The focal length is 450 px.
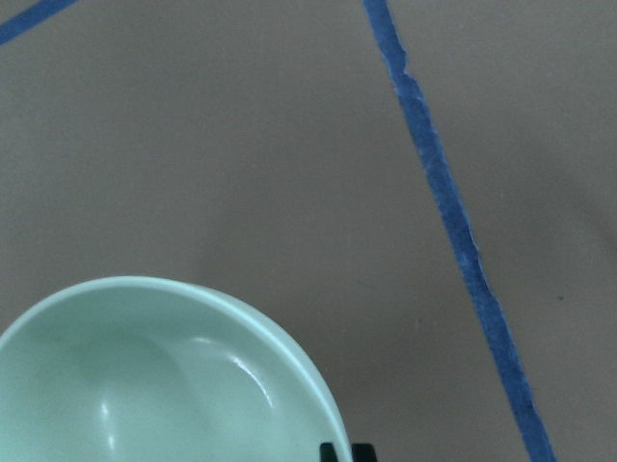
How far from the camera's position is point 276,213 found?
0.659 ft

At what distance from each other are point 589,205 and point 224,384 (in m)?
0.163

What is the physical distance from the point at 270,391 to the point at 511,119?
14.7cm

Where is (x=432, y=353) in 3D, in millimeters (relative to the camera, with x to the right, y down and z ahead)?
(52, 53, 189)

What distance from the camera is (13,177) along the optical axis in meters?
0.232

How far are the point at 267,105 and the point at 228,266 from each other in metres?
0.075

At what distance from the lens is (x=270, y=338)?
0.182 meters

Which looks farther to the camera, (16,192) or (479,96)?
(16,192)

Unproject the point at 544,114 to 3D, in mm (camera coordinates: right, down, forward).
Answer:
(91, -45, 174)

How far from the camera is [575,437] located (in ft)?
0.584

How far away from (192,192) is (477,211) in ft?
0.417

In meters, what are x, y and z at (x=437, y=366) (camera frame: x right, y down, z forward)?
(0.054, 0.058, 0.189)

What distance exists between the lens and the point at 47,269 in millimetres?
230

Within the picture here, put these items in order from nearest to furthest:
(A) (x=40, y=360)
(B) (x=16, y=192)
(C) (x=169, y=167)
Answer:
(A) (x=40, y=360) → (C) (x=169, y=167) → (B) (x=16, y=192)

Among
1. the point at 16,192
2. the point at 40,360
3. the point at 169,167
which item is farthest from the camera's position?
the point at 16,192

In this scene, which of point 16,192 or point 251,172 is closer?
point 251,172

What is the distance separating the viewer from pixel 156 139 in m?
0.212

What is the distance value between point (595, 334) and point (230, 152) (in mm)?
169

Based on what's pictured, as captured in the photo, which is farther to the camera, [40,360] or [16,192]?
[16,192]

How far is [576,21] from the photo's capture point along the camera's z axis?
0.555ft

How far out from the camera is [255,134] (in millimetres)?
201

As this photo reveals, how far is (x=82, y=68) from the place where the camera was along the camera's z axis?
0.219 m

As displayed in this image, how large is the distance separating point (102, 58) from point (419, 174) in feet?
0.529
